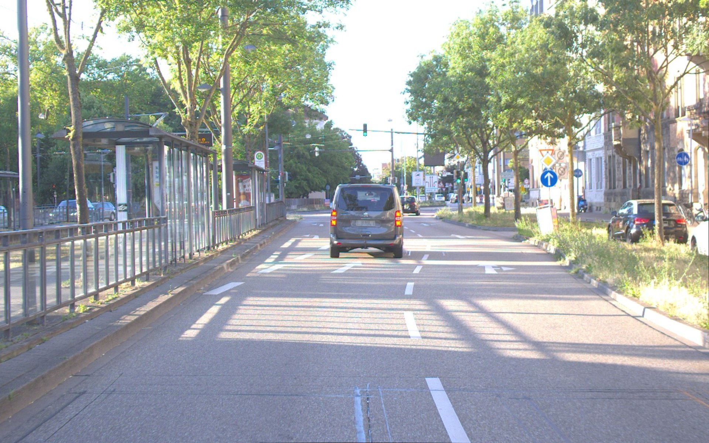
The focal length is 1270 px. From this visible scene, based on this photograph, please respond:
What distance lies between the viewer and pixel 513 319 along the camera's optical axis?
1579 cm

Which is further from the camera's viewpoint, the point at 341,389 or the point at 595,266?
the point at 595,266

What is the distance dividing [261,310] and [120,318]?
3064 millimetres

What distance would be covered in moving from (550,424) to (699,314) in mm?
6805

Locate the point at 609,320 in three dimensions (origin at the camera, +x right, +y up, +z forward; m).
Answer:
(3.20, -1.28, 15.72)

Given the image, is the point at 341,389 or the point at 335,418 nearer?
the point at 335,418

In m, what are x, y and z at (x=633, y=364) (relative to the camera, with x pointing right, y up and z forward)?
(2.60, -1.36, 11.73)

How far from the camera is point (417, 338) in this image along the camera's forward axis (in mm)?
13593

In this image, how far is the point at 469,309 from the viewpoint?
1704 cm

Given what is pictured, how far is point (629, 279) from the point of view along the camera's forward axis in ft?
63.9

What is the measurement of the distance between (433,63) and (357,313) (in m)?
51.5

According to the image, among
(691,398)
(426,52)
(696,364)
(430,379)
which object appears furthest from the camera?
(426,52)

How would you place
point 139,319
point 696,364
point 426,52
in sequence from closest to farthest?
point 696,364 → point 139,319 → point 426,52

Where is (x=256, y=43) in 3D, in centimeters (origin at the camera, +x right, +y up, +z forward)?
(-269, 482, 3540)

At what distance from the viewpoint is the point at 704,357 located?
12.2 m

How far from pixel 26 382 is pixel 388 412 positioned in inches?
105

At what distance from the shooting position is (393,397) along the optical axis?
9656mm

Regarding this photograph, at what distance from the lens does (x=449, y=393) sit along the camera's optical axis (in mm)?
9866

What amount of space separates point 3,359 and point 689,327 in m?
7.80

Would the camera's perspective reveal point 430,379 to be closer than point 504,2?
Yes

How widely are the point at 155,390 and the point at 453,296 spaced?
32.1ft

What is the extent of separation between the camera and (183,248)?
23594 millimetres

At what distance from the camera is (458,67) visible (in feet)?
218
